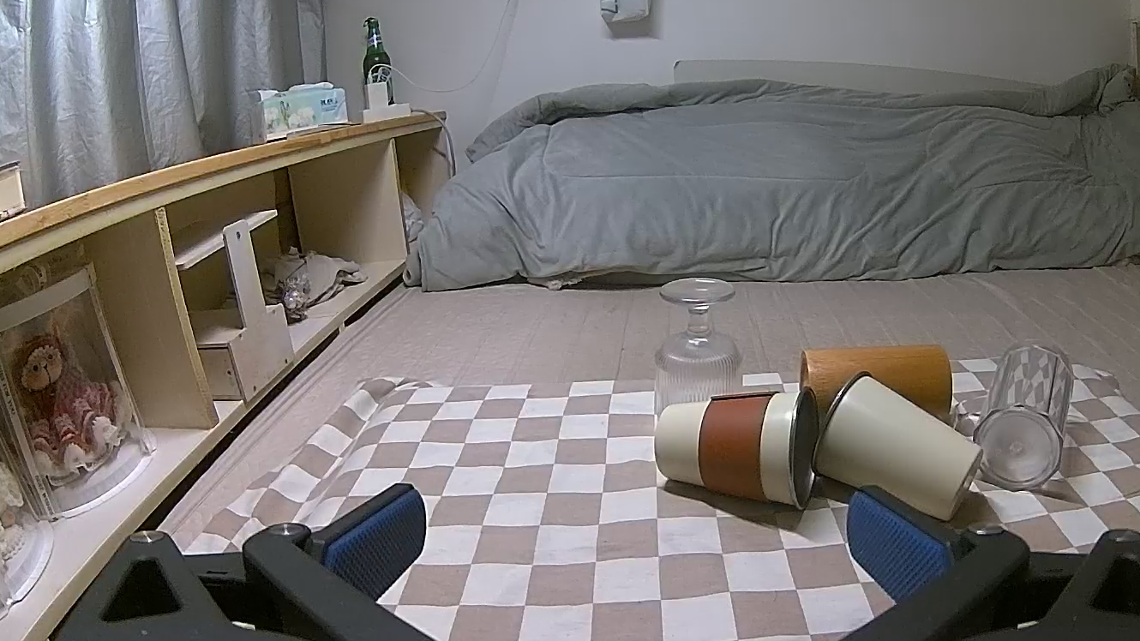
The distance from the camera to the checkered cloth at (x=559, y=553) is 40.0 centimetres.
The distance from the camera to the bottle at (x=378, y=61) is 134.8 centimetres.
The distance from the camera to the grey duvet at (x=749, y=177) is 117.3 centimetres.
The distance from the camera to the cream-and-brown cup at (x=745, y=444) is 41.3 centimetres.
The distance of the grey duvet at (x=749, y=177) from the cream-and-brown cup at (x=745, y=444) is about 85.9 centimetres.
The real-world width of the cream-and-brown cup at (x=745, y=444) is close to 7.0 centimetres.
